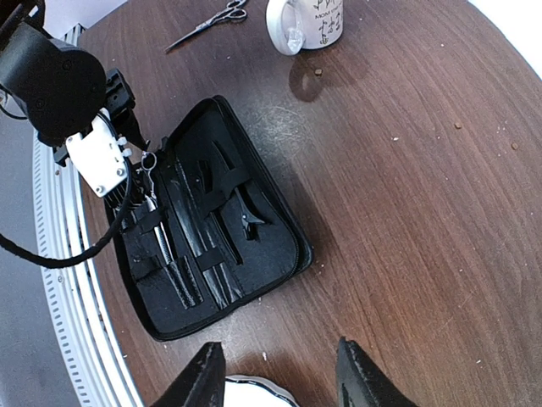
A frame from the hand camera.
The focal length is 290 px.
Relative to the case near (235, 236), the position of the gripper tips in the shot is lower.
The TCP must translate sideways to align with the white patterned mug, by 1.5 in to the right.
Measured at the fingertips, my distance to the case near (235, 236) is 7.8 in.
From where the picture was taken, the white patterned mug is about 11.6 in away.
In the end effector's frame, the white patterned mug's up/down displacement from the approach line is 6.3 in up.
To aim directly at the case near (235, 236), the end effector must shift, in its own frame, down.
